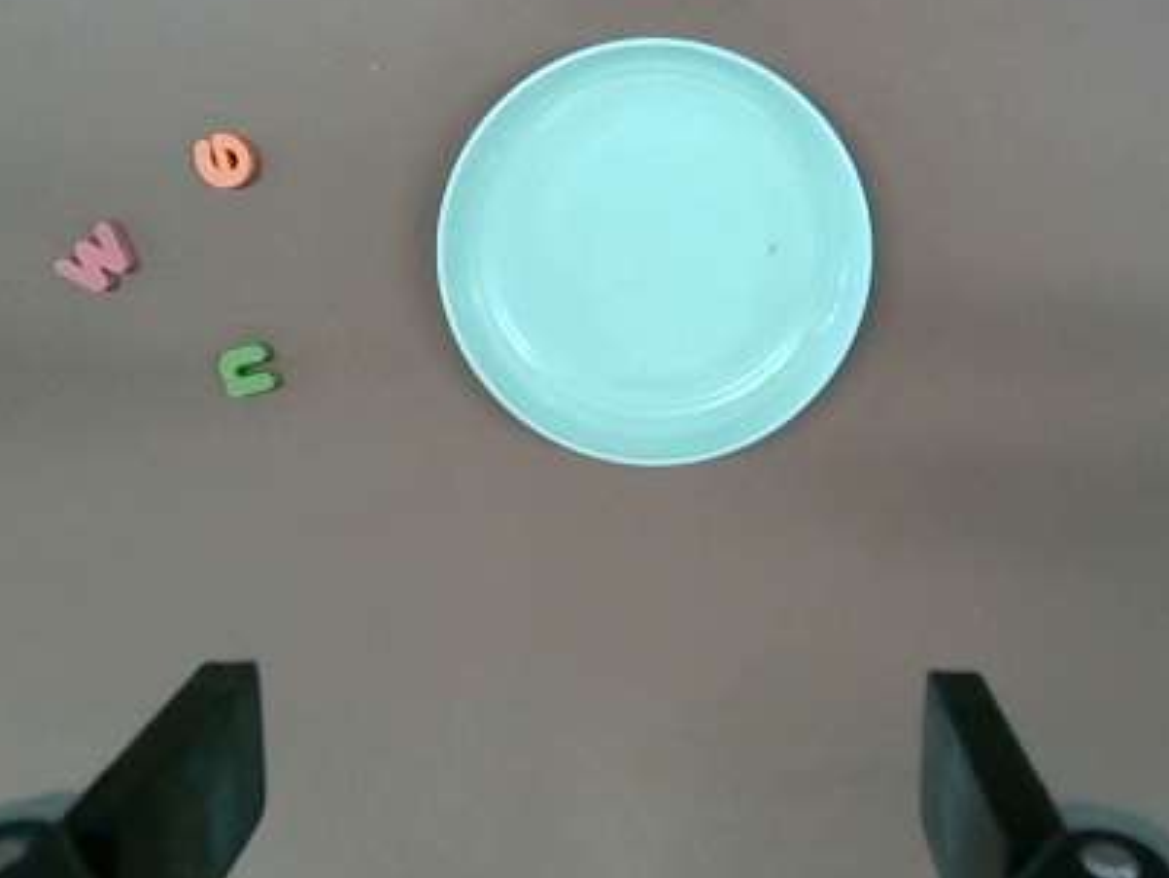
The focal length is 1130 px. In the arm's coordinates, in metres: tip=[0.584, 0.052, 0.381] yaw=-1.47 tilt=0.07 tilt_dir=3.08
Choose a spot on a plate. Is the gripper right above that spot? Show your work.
Plate: pixel (654, 223)
Spot straight below the gripper: (656, 258)
Error right in the picture ≈ -0.001 m
Error up in the picture ≈ 0.017 m
Picture right, in the arm's axes = (cos(yaw), sin(yaw)) = (cos(-1.47), sin(-1.47)) = (0.101, -0.995)
Picture up, in the arm's axes = (-sin(yaw), cos(yaw)) = (0.995, 0.101)
Move = error right × picture right + error up × picture up = -0.001 × (0.101, -0.995) + 0.017 × (0.995, 0.101) = (0.017, 0.003) m
Goal = tip + move = (0.584, 0.052) + (0.017, 0.003) = (0.601, 0.055) m
Distance to move = √(0.017² + 0.003²) = 0.017 m
Lined up (within 0.02 m)? 0.017 < 0.02, so yes
